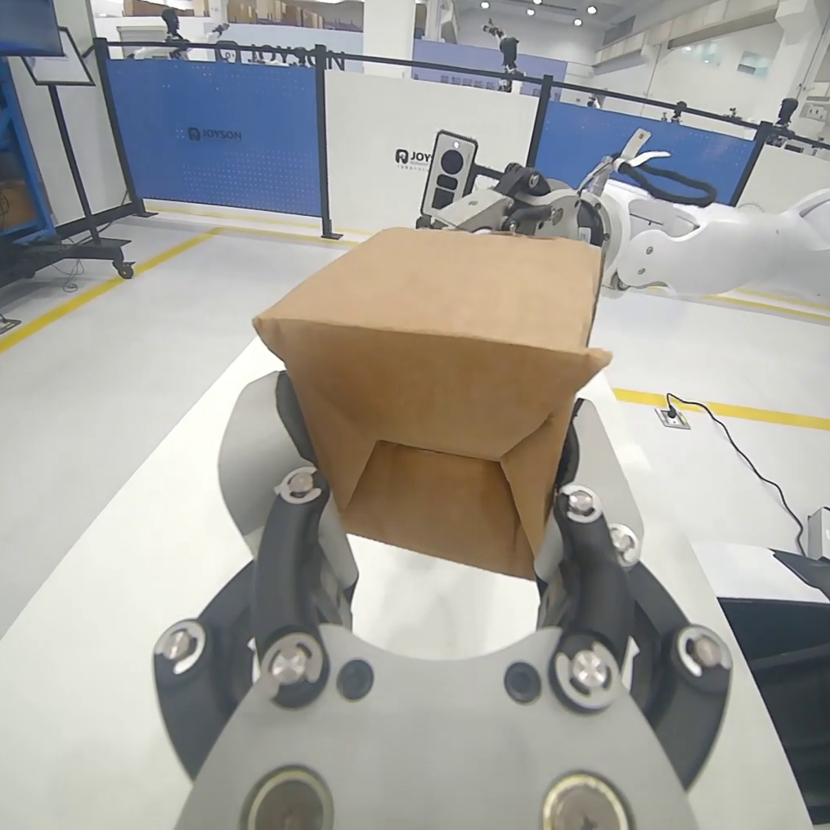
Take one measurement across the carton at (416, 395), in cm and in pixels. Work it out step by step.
Physical size ~ 10.3 cm
Edges: (378, 541), (460, 231)
Size in pixels = sqrt((460 - 378)**2 + (541 - 231)**2) = 321 px
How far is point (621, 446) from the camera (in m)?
0.546
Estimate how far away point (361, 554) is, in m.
0.356
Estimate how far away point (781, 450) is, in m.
1.591
